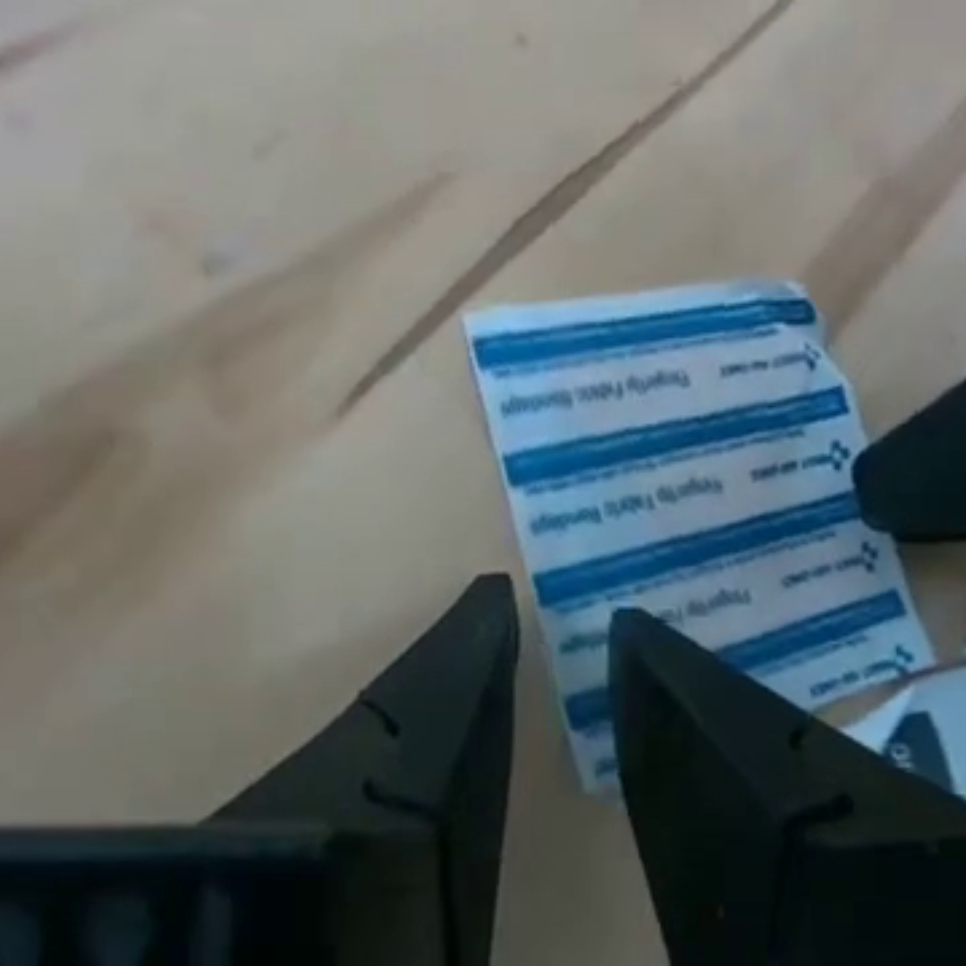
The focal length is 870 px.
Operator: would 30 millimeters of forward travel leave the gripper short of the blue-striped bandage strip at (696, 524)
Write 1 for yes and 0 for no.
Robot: 0
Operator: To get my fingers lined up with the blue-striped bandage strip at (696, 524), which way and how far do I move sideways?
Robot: right by 2.1 centimeters
